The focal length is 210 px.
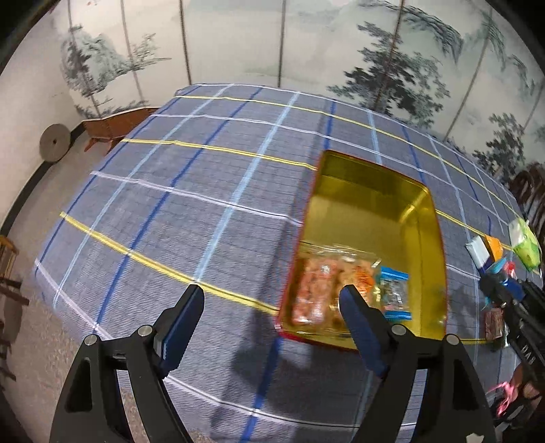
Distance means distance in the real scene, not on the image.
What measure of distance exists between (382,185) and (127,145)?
49.7 centimetres

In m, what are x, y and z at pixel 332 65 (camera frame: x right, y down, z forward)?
(0.279, -0.760, 0.708)

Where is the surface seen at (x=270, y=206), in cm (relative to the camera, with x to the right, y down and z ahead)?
(-0.1, -3.2, 26.8)

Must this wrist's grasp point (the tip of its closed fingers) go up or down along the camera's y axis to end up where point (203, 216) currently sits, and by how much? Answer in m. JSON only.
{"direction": "up", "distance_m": 0.054}

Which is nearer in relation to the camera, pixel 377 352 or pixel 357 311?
pixel 377 352

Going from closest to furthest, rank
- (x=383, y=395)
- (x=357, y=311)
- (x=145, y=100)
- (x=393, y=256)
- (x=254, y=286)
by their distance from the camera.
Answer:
(x=383, y=395)
(x=357, y=311)
(x=254, y=286)
(x=393, y=256)
(x=145, y=100)

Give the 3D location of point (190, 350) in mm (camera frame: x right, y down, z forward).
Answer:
(-80, 117, 172)

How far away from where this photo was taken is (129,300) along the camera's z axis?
0.192 m

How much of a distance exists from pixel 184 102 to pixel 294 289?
536mm

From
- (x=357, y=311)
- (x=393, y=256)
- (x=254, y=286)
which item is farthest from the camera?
(x=393, y=256)

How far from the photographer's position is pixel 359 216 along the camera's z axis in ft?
0.876

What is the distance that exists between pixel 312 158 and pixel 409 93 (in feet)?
2.845

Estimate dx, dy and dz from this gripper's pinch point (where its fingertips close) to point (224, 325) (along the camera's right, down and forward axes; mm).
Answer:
(-47, 58, 59)

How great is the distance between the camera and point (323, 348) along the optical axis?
7.10 inches

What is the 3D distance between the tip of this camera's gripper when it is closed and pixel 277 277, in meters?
0.089

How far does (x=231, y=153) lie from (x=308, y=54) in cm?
81.5

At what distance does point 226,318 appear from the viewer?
193 millimetres

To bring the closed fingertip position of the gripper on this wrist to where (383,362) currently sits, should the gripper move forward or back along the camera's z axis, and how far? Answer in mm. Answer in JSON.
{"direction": "back", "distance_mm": 72}

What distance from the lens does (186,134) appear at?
1.174 feet

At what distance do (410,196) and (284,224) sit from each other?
204 mm

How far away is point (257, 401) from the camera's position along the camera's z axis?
0.491 ft

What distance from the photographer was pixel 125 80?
878 mm

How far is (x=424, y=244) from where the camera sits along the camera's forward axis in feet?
0.766

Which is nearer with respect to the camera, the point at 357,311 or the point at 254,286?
the point at 357,311

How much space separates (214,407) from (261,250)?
178 mm

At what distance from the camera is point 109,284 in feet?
0.649
